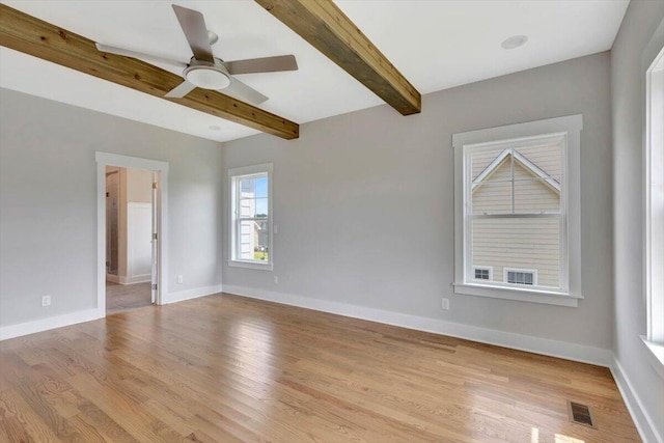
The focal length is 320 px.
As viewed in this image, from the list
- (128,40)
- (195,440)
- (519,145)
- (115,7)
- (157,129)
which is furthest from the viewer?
(157,129)

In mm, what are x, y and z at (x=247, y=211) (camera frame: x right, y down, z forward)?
(-1502, -184, 5680)

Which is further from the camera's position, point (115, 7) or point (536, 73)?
point (536, 73)

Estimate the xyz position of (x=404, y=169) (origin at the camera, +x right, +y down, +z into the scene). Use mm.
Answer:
(862, -620, 3822)

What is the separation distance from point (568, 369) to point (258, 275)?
13.6 feet

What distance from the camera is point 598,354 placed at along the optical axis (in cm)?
278

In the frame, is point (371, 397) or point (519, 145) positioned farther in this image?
point (519, 145)

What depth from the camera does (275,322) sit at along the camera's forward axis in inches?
158

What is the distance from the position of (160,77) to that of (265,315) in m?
3.02

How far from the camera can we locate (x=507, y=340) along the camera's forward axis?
10.4 ft

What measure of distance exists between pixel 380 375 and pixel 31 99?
4.80 m

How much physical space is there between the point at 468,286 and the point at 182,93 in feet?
11.0

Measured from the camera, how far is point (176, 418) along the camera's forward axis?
6.67 feet

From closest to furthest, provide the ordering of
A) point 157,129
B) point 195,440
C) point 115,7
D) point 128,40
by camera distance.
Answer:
point 195,440 < point 115,7 < point 128,40 < point 157,129

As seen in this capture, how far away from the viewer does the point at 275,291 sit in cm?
508

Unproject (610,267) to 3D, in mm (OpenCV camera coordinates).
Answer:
(2378, 390, 2729)

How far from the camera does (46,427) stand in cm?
196

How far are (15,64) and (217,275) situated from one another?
150 inches

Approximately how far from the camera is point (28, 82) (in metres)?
3.35

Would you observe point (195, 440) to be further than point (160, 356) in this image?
No

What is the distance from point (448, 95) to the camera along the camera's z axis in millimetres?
3535

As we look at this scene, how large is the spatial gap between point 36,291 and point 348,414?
3901 mm

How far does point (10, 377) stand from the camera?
2588 mm
